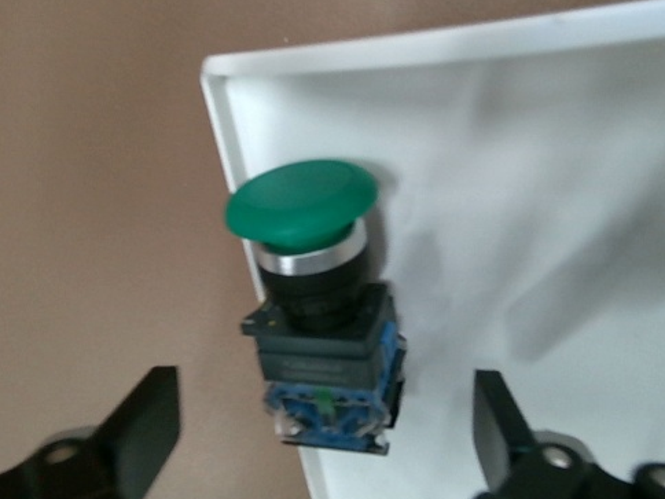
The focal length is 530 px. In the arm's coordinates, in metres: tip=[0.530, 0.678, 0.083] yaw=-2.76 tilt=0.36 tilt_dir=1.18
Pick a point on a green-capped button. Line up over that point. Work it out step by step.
Green-capped button: pixel (297, 209)
Spot straight below the gripper: (331, 383)
Offset right in the picture ~ -0.010 m
Offset up in the picture ~ 0.057 m
Picture right, in the arm's axes = (cos(yaw), sin(yaw)) = (cos(-2.76), sin(-2.76)) = (-0.928, -0.372)
Picture up, in the arm's axes = (-sin(yaw), cos(yaw)) = (0.372, -0.928)
Move = offset right * picture right + offset up * picture up = -0.010 * (-0.928, -0.372) + 0.057 * (0.372, -0.928) = (0.030, -0.049) m
Goal = tip + move = (0.530, 0.678) + (0.030, -0.049) = (0.560, 0.629) m
Distance to move = sqrt(0.030**2 + (-0.049)**2) = 0.057 m
Lined up before moving (within 0.02 m)? 0.057 >= 0.02, so no
